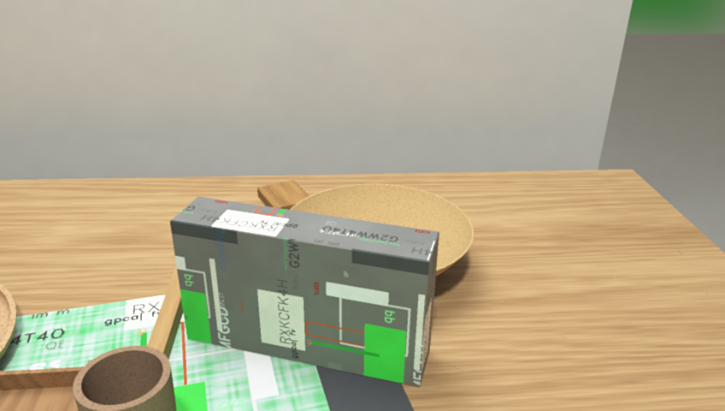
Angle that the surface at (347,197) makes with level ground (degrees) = 52°
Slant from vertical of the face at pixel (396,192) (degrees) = 34°
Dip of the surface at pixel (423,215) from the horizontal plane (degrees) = 48°
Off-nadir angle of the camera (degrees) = 62°
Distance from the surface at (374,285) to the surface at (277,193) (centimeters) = 28.7 centimeters
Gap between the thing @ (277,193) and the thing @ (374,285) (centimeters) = 15.6 centimeters
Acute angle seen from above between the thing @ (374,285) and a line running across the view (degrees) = 16°
